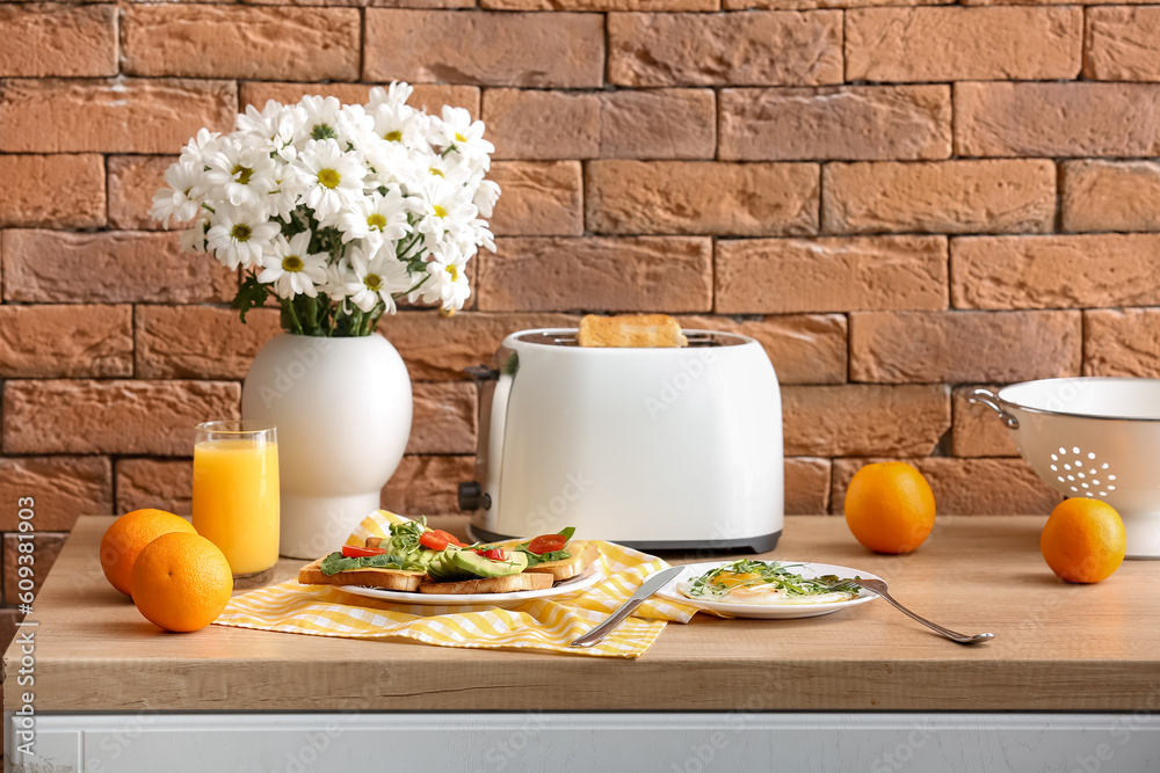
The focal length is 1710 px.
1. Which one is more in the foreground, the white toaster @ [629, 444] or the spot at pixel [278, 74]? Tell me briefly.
That's the white toaster @ [629, 444].
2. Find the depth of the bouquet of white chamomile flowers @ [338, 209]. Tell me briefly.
Roughly 1.48 metres from the viewpoint.
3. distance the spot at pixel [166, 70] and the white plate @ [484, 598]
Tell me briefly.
Roughly 0.72 metres.
